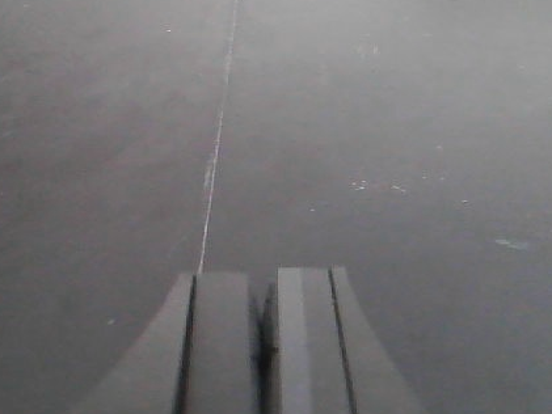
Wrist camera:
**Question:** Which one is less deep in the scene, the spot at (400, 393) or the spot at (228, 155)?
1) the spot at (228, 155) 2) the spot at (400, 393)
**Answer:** 2

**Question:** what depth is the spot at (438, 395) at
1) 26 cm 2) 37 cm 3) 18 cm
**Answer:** 1

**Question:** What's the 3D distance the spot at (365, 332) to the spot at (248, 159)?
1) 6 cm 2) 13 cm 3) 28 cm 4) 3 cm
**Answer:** 3

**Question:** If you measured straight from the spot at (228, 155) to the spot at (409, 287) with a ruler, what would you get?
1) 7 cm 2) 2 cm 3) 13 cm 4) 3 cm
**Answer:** 3

